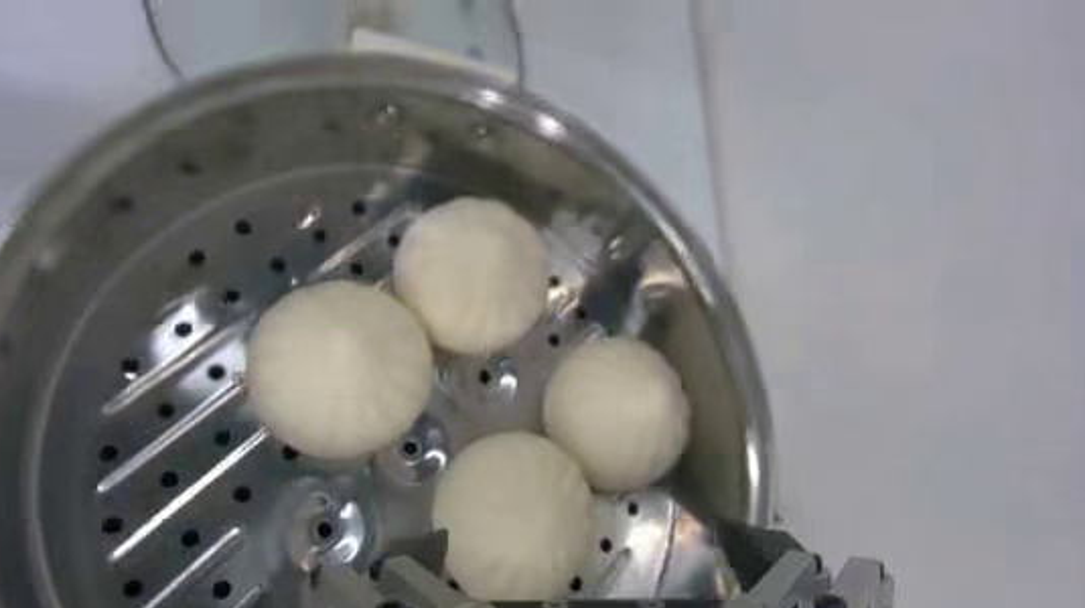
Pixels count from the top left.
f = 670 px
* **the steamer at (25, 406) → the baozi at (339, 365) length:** 11 cm.
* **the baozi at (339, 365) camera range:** 26 cm.
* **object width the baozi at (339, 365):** 7 cm.
